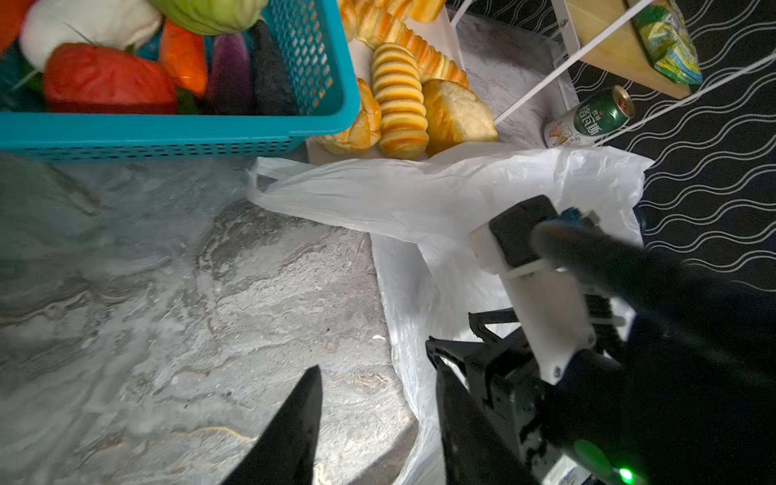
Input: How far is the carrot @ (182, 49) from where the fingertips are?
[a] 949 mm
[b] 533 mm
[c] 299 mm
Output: [c]
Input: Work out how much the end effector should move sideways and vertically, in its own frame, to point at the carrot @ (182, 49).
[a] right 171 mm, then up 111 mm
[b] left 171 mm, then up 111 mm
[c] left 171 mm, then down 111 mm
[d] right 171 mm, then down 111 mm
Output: [b]
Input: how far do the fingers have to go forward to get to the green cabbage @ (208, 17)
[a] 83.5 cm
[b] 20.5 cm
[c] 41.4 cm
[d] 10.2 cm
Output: [b]
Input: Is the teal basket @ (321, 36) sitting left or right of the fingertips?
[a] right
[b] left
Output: [b]
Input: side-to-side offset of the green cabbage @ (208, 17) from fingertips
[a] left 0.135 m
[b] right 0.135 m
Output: [a]
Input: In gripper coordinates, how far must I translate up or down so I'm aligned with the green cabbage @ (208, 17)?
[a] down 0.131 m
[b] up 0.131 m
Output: [b]
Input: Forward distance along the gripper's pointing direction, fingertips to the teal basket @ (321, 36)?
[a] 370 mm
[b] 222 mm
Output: [b]
